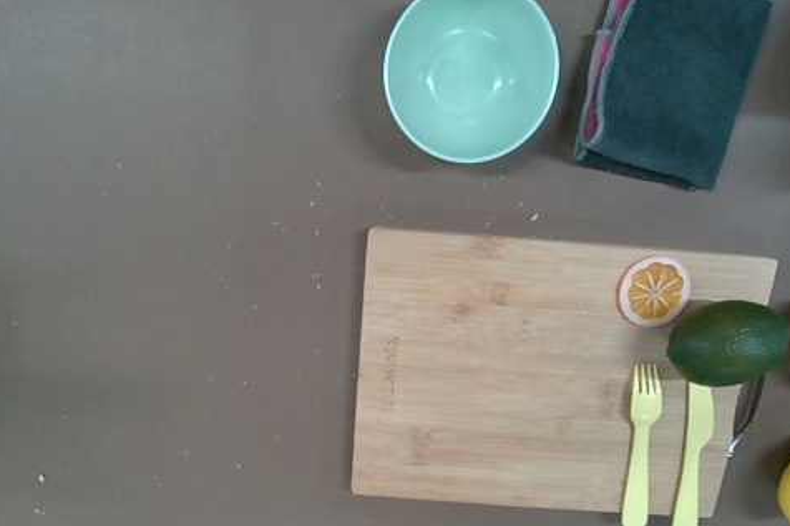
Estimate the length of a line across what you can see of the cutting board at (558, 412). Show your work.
Physical size ~ 23.6 cm
Endpoints: (551, 508), (571, 243)
Apparent size = sqrt((571 - 551)**2 + (508 - 243)**2) = 266 px
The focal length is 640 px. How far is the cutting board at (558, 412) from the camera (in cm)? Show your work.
Depth = focal length * physical size / apparent size = 640 * 23.6 / 266 = 56.8 cm
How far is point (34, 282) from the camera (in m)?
0.55
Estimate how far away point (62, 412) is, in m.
0.58
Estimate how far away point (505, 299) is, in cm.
52.2
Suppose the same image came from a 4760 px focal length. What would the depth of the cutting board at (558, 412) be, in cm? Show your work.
Depth = focal length * physical size / apparent size = 4760 * 23.6 / 266 = 422.3 cm
